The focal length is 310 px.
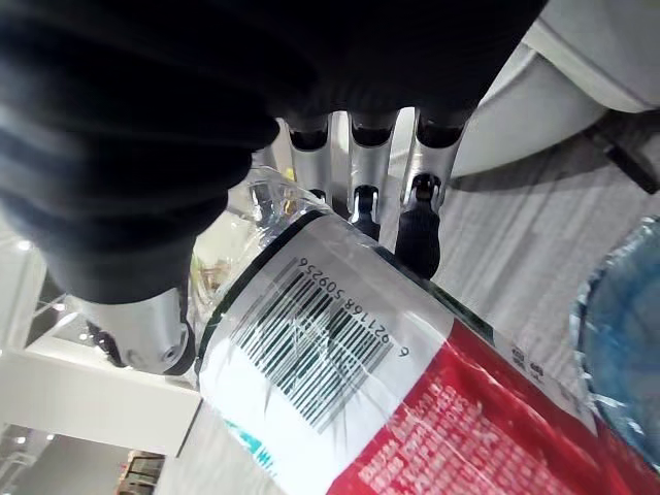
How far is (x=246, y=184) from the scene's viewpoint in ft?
0.302

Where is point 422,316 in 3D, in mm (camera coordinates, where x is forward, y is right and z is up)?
(81, 26, -15)

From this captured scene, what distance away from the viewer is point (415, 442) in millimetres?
71

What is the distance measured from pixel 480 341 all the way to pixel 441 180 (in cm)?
8.3

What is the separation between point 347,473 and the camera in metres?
0.071

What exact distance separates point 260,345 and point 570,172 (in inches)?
28.75

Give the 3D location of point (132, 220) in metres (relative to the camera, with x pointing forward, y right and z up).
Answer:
(0.050, -0.030, 0.006)

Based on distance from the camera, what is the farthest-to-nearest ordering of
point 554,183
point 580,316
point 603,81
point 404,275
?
point 554,183, point 603,81, point 580,316, point 404,275

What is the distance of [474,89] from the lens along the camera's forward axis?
77mm

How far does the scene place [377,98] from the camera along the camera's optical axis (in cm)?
6.6

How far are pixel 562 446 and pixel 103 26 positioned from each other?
0.105m

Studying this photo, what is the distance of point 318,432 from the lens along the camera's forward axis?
0.072 meters

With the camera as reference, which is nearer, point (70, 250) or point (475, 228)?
point (70, 250)

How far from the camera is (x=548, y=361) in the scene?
0.497 m

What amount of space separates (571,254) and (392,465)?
2.034 ft

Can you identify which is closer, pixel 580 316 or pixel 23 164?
pixel 23 164

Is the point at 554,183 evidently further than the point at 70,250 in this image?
Yes

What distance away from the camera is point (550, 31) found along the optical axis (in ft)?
1.025

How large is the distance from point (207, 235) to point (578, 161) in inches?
28.94

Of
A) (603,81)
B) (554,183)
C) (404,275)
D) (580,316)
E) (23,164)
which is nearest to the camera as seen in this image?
(23,164)

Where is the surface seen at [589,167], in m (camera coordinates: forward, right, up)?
(0.560, 0.484, 0.161)

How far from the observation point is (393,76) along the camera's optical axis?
0.060 meters

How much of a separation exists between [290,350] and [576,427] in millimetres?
69
